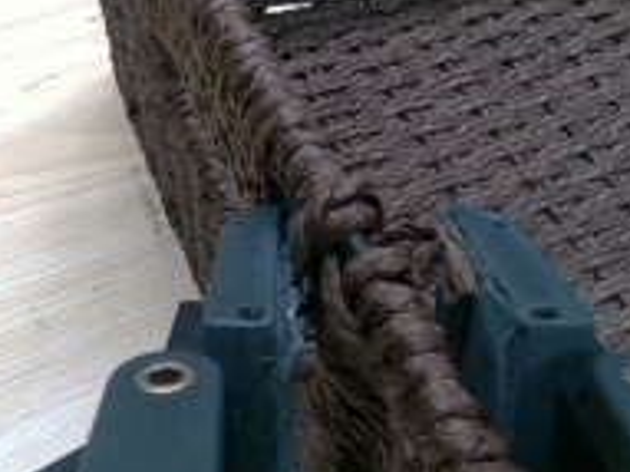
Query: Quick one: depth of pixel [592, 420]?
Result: I'd estimate 0.072 m.
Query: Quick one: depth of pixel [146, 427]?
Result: I'd estimate 0.064 m.
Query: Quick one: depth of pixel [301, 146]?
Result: I'd estimate 0.096 m.
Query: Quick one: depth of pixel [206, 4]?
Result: I'd estimate 0.121 m.
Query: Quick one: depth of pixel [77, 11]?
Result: I'd estimate 0.287 m.
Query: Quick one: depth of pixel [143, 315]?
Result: I'd estimate 0.212 m.
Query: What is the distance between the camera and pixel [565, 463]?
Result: It's roughly 0.078 m from the lens.
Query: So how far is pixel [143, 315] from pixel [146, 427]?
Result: The distance is about 0.153 m.
